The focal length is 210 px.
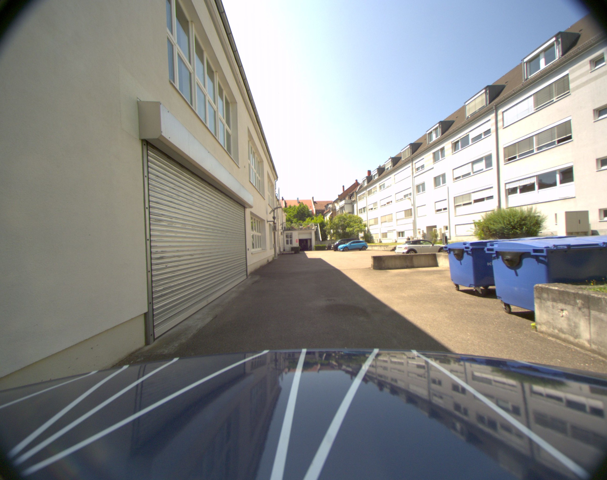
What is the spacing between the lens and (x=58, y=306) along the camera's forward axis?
7.06 feet

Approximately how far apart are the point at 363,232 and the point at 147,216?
1874 inches

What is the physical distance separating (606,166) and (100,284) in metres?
23.4

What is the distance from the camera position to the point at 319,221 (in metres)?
50.8

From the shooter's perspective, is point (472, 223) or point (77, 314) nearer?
point (77, 314)

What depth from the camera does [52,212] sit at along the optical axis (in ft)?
7.03

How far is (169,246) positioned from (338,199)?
6375cm

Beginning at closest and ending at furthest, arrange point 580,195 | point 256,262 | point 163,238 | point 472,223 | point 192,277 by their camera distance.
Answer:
point 163,238 < point 192,277 < point 256,262 < point 580,195 < point 472,223

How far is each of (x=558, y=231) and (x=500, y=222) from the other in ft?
13.3

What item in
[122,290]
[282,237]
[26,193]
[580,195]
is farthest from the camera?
[282,237]

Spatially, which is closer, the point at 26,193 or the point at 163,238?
the point at 26,193

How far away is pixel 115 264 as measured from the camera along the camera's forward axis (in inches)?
112

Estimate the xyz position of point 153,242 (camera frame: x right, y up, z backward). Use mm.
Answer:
(-2511, -8, -3541)

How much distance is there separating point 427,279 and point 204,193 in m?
7.91

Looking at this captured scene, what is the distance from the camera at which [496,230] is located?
46.5 feet

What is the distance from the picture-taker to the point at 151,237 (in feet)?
11.6

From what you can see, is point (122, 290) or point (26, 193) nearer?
point (26, 193)

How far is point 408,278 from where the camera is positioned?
27.4 feet

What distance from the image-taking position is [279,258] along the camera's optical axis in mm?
21087

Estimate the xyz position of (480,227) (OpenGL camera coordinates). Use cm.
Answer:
(1338, 114, -1623)

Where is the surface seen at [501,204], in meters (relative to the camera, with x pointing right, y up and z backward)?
(17.15, 3.26, -18.58)

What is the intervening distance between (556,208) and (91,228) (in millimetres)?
23860

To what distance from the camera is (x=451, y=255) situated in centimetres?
565
